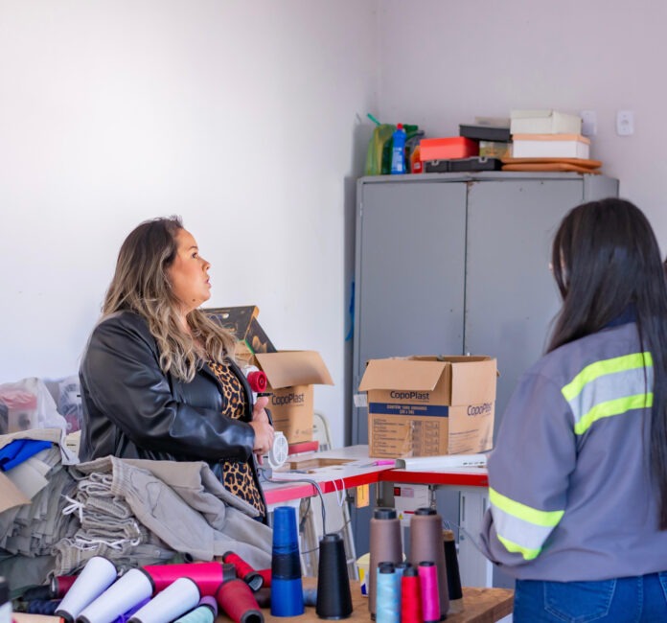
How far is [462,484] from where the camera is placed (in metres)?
3.48

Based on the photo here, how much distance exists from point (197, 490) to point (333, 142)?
3.46 m

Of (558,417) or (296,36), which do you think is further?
(296,36)

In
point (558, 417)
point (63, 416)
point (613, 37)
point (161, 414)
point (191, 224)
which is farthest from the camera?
point (613, 37)

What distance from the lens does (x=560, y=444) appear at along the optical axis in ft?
5.54

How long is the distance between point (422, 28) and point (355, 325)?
1739 millimetres

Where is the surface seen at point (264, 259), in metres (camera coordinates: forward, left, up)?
(4.89, 0.33, 0.25)

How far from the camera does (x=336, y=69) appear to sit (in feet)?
18.0

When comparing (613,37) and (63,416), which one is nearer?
(63,416)

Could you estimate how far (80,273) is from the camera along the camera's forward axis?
3.78 m

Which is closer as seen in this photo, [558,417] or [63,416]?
[558,417]

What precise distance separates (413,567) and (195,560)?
0.56m

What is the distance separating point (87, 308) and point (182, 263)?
108 centimetres

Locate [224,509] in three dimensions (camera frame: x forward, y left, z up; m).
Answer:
(2.33, 0.25, -0.45)

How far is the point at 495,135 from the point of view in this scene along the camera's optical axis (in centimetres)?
515

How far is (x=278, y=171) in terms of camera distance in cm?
500

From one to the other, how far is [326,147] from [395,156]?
37 cm

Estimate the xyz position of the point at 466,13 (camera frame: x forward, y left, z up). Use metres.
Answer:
(5.65, -0.73, 1.63)

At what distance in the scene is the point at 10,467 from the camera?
2227 millimetres

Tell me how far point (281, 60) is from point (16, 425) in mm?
2549

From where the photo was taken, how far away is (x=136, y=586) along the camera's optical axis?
6.01ft

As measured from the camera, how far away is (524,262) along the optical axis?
198 inches

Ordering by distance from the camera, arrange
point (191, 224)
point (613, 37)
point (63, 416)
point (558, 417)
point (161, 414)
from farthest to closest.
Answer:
point (613, 37) → point (191, 224) → point (63, 416) → point (161, 414) → point (558, 417)
